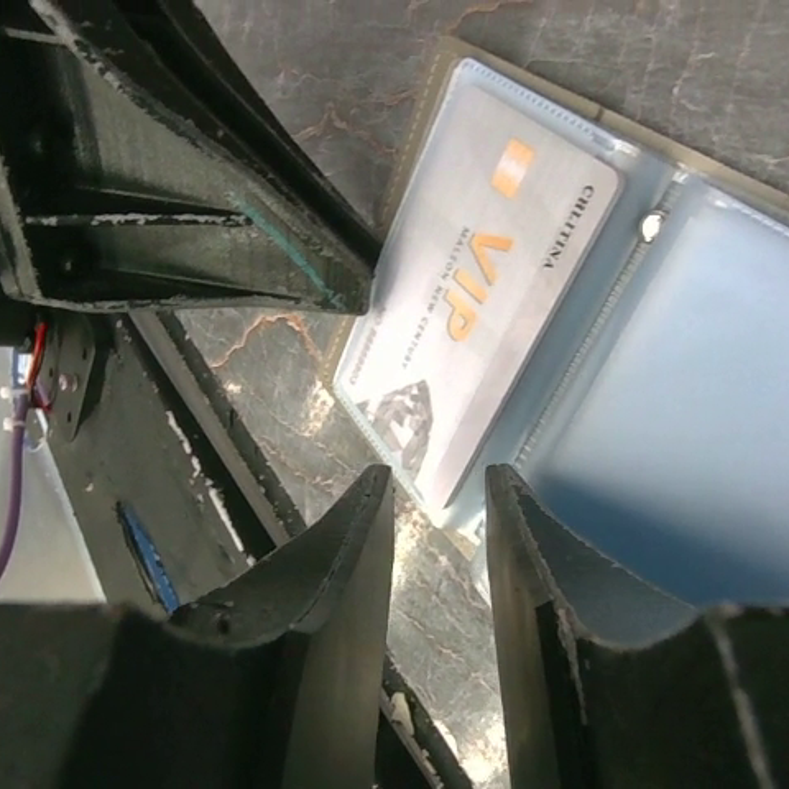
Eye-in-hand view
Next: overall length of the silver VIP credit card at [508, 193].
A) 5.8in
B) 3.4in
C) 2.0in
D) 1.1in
B
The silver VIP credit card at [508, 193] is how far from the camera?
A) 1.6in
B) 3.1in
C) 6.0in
C
